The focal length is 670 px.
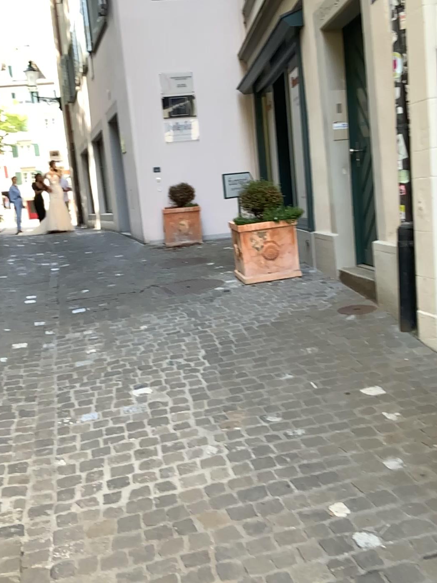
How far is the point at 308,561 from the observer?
2131mm

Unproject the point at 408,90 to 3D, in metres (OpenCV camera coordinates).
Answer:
(1.12, -1.19, 3.94)

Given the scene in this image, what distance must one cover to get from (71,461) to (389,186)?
2.65m

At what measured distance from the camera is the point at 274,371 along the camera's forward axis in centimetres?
388

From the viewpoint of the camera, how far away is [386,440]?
289cm

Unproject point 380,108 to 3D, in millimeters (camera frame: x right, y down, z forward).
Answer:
(1025, -1157, 4220)

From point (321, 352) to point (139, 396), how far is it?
115 centimetres

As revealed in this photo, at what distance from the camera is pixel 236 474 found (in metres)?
2.73

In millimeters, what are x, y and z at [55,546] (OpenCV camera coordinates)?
(-575, 898, 2358)

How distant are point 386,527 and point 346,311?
2.66 meters

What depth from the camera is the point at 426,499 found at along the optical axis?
2.41m

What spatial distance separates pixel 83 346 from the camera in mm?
4794

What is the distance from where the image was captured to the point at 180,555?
223 centimetres

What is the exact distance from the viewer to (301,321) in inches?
187

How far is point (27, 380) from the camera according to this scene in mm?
4132
